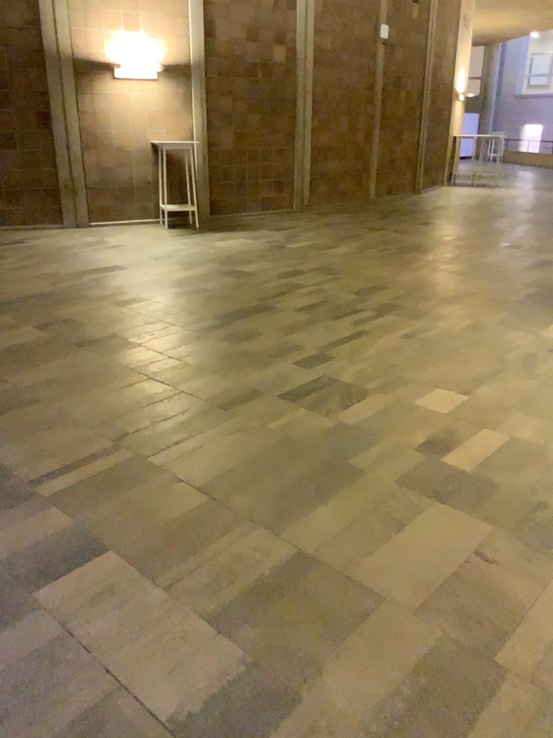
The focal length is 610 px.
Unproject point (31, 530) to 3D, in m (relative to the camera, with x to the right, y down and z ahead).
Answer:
(-0.91, 0.63, 2.29)

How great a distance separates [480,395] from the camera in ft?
11.3

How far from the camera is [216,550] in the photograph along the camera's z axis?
7.15ft

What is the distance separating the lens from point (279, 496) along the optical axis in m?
2.51

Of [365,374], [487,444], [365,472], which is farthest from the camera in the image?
[365,374]

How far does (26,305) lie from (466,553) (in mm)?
4028

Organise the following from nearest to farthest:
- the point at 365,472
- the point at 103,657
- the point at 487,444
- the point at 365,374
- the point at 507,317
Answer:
the point at 103,657
the point at 365,472
the point at 487,444
the point at 365,374
the point at 507,317

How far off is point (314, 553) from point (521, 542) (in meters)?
0.75

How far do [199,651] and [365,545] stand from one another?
723 mm

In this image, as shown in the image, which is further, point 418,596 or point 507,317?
point 507,317

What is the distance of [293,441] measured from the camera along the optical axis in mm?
2939

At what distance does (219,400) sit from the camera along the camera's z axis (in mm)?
3357

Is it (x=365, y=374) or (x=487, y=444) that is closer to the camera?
(x=487, y=444)

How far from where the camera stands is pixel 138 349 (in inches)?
161

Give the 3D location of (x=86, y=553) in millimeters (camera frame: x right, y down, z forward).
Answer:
(-665, 677, 2156)

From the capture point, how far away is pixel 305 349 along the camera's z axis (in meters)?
4.12

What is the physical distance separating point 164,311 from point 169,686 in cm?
355

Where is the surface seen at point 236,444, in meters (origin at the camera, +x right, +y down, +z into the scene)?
(-0.19, 0.39, 2.91)

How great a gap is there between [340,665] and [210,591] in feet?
1.61

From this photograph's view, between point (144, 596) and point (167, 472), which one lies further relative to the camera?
point (167, 472)

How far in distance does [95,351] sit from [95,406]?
0.85 metres

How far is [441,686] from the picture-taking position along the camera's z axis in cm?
165

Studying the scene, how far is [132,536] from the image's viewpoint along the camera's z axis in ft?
7.37
